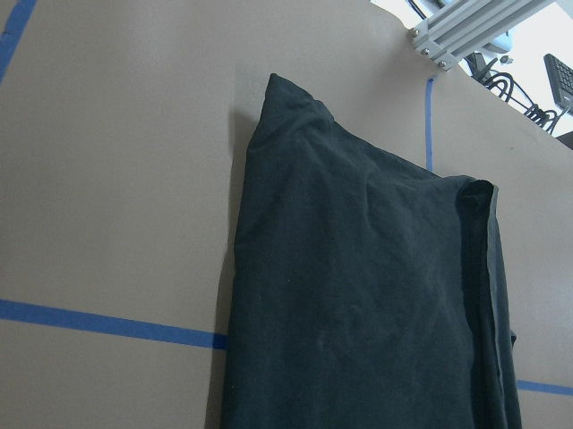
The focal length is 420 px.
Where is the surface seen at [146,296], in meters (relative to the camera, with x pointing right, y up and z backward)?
(-0.090, -0.051, -0.266)

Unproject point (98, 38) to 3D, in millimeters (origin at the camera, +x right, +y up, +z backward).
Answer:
(-133, 126, -293)

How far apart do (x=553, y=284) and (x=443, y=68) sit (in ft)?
1.076

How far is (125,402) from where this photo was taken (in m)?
0.243

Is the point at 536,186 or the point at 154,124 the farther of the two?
the point at 536,186

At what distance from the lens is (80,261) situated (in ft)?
0.819

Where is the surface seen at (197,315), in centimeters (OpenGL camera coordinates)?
(-6.1, -6.7, -28.2)

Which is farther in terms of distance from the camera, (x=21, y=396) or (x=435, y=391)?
(x=435, y=391)

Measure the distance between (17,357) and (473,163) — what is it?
1.679 ft

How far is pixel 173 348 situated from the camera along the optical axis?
267mm

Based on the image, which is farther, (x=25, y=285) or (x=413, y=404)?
(x=413, y=404)

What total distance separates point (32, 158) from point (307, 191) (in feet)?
0.634

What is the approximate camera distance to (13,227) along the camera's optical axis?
236 mm

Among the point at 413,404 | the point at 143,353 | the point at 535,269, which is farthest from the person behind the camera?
the point at 535,269

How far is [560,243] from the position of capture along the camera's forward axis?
606 millimetres

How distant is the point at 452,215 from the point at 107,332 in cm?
36.5

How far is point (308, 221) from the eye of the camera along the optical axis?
33.7 centimetres

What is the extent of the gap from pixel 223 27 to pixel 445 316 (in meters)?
0.332

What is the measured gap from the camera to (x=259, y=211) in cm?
31.7

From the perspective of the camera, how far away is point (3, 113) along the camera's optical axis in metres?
0.248

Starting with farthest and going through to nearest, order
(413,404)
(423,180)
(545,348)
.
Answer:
(545,348)
(423,180)
(413,404)

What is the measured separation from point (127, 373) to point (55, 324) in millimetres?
50

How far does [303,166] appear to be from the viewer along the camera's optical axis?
33.8 cm
